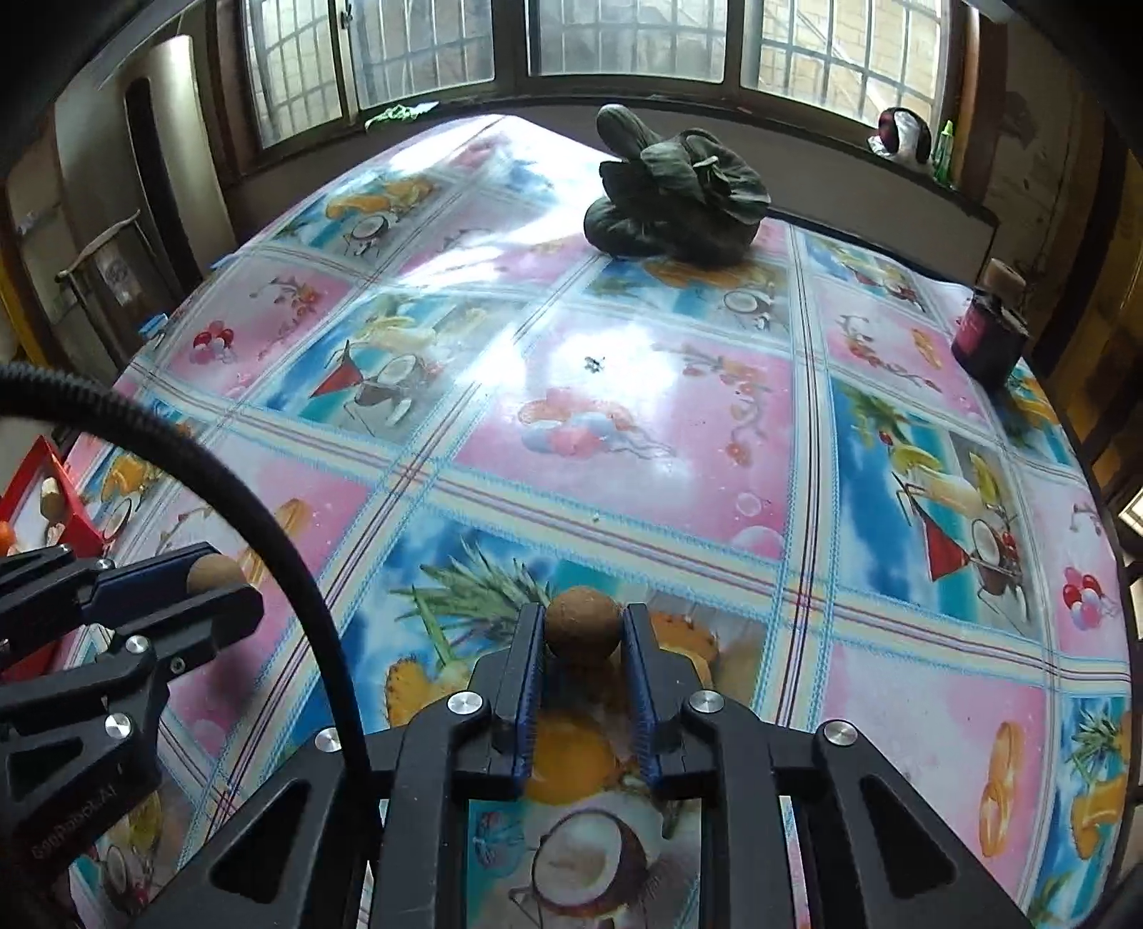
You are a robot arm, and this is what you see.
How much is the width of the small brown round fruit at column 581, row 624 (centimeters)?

2.0 centimetres

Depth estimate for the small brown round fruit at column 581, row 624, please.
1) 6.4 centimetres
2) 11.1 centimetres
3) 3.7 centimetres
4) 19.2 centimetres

2

